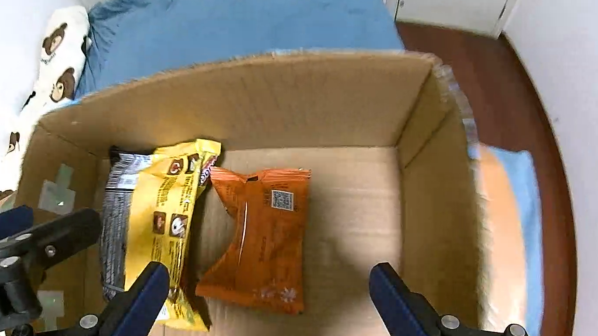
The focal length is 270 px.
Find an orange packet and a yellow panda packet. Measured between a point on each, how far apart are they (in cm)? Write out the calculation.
Orange packet: pixel (259, 271), depth ≈ 17.9 cm
Yellow panda packet: pixel (166, 190), depth ≈ 19.8 cm
Offset in the image plane ≈ 9.1 cm
Depth offset = 19.8 − 17.9 = 1.9 cm
Distance = √(offset in the image plane² + depth offset²) = √(9.1² + 1.9²) = 9.3 cm
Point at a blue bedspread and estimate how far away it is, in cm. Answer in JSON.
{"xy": [322, 3], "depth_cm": 75.2}
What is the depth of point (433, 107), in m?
0.13
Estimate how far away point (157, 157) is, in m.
0.22
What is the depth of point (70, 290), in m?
0.22
